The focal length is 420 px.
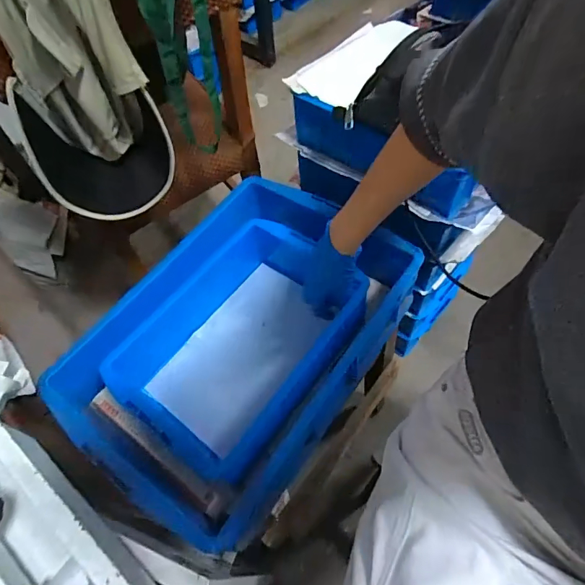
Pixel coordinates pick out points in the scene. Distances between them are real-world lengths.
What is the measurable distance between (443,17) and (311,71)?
1.233m

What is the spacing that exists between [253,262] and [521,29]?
2.075ft

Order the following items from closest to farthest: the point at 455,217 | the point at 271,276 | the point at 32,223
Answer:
1. the point at 455,217
2. the point at 271,276
3. the point at 32,223

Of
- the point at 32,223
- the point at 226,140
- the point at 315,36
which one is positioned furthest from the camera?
the point at 315,36

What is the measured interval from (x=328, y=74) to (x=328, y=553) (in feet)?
3.091

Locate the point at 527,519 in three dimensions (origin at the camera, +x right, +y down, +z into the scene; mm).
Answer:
(211, 204, 380)

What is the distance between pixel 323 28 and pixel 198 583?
7.832 feet

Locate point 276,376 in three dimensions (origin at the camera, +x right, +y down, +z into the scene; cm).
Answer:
(-2.4, 13.1, 66.0)

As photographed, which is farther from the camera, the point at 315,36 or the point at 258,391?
the point at 315,36

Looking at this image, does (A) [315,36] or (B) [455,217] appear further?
(A) [315,36]

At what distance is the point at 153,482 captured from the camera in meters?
0.548

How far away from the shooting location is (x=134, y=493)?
1.738 ft

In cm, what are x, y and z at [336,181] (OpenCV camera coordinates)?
(8.0, -20.0, 76.3)

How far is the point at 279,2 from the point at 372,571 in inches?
93.55

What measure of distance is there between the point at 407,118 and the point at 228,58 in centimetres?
51.8

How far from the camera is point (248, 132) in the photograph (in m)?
0.918

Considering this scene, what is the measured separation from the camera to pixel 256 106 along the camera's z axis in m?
1.815

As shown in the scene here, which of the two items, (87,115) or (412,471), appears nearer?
(412,471)

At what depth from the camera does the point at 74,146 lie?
2.246ft

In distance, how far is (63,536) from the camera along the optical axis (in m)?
0.315

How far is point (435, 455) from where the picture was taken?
1.371ft

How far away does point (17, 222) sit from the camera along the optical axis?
1206mm

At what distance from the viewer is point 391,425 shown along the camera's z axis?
1049mm
